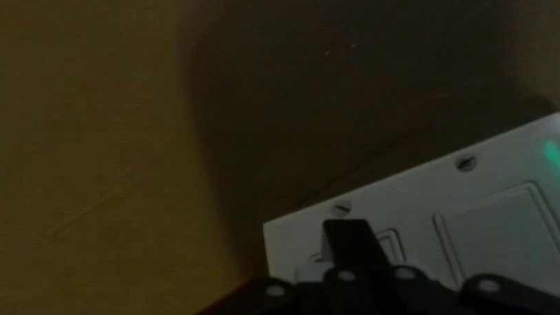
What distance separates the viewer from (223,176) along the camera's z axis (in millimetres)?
224

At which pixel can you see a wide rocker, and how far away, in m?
[513, 241], 0.155 m

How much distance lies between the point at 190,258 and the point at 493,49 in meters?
0.145

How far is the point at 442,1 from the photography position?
0.219 m

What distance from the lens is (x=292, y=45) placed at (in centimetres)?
24.4

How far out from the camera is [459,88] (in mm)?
196

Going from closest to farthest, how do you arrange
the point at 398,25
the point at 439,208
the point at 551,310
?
1. the point at 551,310
2. the point at 439,208
3. the point at 398,25

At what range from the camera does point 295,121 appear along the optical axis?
22.2 cm

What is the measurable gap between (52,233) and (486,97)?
0.688 feet

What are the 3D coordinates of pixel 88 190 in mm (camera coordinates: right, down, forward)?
(-98, 17, 255)

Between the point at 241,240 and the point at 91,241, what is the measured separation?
0.271 feet

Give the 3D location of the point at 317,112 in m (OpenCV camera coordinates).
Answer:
(0.016, -0.019, 0.219)

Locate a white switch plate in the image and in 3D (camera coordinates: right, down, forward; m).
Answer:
(412, 196), at (0.046, 0.014, 0.177)

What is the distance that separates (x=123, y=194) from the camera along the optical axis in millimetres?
244

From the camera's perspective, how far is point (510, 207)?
0.526 feet

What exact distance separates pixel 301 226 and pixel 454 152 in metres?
0.061

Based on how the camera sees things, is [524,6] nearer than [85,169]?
Yes

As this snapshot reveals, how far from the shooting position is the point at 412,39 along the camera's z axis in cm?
21.6

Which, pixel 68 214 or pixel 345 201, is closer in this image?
pixel 345 201
